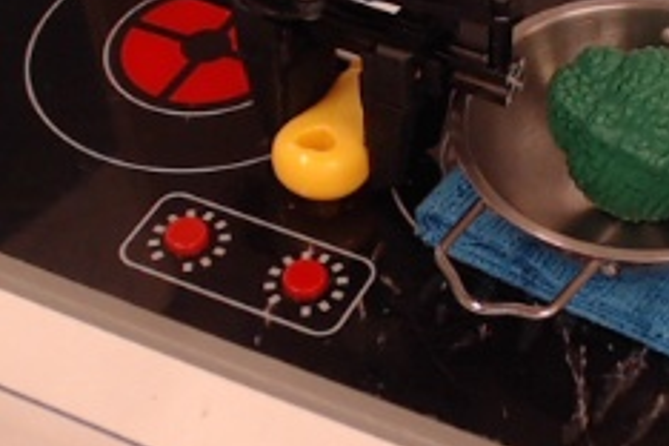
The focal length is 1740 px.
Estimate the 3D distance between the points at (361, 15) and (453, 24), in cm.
2.6
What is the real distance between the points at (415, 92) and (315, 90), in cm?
5.8
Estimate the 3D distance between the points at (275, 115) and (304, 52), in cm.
1.9
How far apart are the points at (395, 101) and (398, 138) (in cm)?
1.3
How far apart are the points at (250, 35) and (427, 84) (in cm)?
5.4
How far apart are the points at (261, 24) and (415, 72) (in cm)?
4.8
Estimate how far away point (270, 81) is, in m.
0.48
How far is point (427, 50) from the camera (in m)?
0.45
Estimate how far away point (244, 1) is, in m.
0.46
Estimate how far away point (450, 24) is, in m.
0.45
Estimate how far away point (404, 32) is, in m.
0.45
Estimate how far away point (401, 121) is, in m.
0.46
